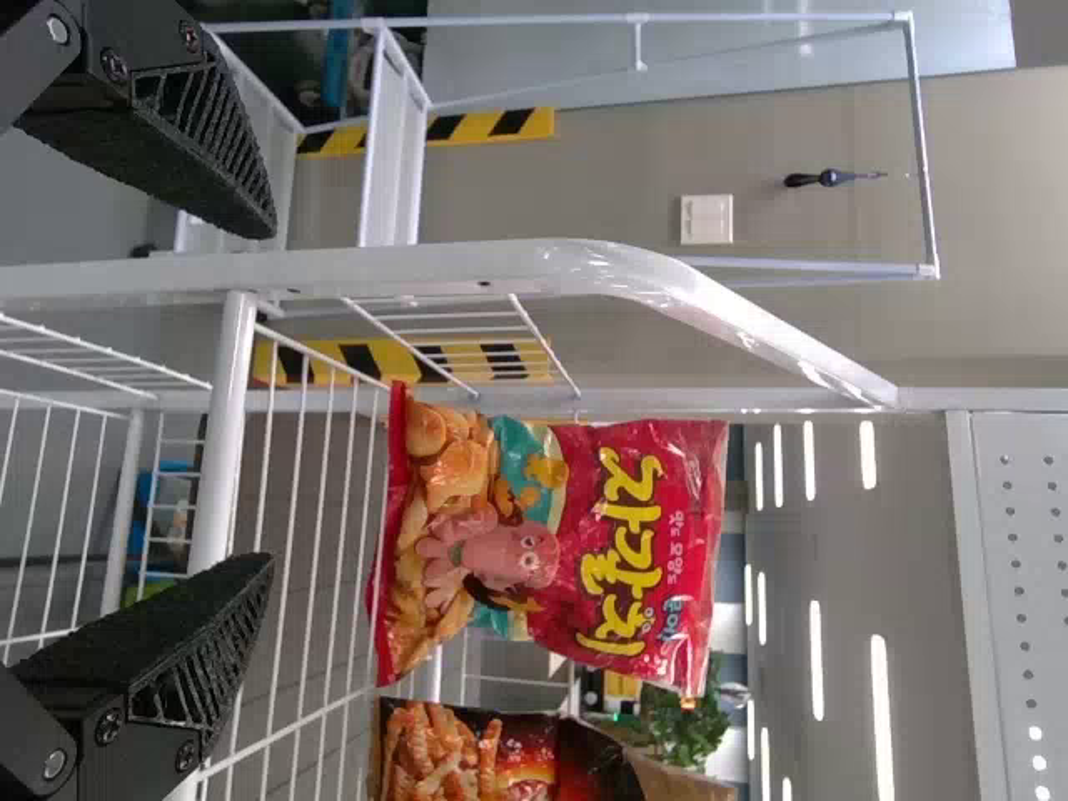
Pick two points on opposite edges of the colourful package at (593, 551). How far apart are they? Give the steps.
Real size ≈ 20.3 cm
Edge pixels: (383, 534), (713, 561)
Size in the image = √((713 − 383)² + (561 − 534)²) = 331 px
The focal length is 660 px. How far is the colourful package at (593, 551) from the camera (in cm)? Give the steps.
Depth = focal length × real size ÷ size in the image = 660 × 20.3 ÷ 331 = 40.5 cm
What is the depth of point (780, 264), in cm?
122.2
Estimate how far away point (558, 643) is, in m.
0.391
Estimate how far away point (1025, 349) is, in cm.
133.8
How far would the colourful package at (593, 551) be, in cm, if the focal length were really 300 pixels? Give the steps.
Depth = focal length × real size ÷ size in the image = 300 × 20.3 ÷ 331 = 18.4 cm
